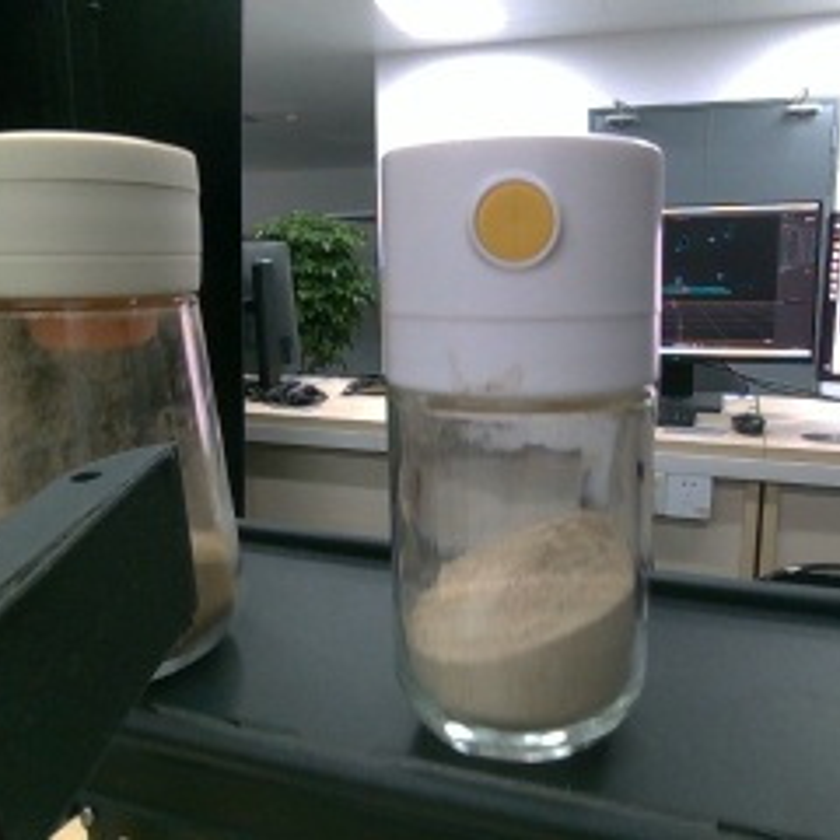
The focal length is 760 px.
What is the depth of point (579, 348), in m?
0.154
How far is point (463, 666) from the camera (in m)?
0.163
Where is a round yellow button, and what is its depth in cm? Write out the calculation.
Location: (519, 211)
Edges: (516, 180), (516, 264)
Apparent size = 264 - 180 = 84 px
Actual size ≈ 1.6 cm
Depth = focal length · actual size / apparent size = 760 · 1.6 / 84 = 14.5 cm
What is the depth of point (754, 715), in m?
0.189
